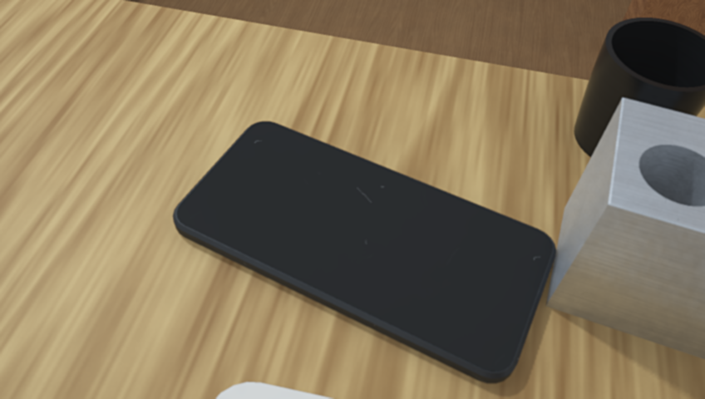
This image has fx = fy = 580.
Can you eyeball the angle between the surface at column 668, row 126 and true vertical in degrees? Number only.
90
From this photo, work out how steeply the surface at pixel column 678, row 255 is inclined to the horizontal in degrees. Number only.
90
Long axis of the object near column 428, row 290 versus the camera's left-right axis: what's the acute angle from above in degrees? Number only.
27
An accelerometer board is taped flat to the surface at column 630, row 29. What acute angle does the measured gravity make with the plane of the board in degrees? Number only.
1
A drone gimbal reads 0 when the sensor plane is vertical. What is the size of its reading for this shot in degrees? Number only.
52
